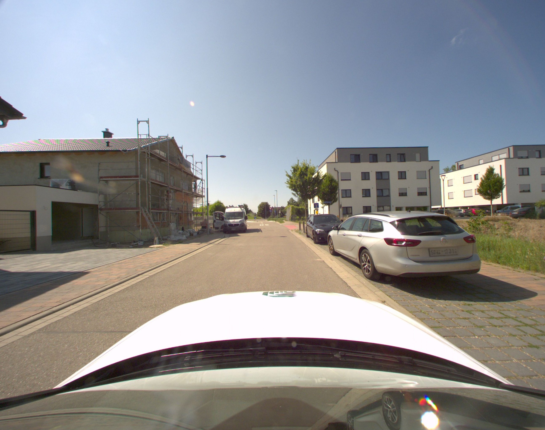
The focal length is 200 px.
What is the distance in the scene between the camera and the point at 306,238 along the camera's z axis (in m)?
12.7

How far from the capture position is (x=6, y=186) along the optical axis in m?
9.62

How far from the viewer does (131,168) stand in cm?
1379

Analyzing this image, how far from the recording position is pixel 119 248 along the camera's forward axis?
11144mm

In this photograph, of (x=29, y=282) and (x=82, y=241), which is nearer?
(x=29, y=282)

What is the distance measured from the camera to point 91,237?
1387 cm

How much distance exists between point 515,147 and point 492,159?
3563mm

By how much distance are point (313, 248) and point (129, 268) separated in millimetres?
6651

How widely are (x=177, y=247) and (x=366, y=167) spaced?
1282 inches

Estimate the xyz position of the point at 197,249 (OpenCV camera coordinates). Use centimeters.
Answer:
(-359, 163, 932)

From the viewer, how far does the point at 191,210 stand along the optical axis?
23.4 metres

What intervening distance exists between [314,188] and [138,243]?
13.2m

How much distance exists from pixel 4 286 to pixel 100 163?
1159 centimetres

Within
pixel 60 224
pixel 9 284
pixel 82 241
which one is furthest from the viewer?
pixel 60 224

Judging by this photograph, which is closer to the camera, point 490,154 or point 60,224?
point 60,224

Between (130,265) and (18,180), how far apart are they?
594 inches

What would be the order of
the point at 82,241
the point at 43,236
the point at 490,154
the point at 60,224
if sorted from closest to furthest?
the point at 43,236
the point at 82,241
the point at 60,224
the point at 490,154

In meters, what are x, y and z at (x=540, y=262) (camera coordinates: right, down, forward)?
(5.67, 1.04, 4.38)

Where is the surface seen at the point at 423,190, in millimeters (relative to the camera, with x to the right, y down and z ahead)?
(24760, -3926, 34381)

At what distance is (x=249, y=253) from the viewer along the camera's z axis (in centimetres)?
813

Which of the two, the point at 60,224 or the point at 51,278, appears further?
the point at 60,224

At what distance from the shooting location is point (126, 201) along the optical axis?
12808 mm

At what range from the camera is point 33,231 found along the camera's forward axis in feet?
31.6
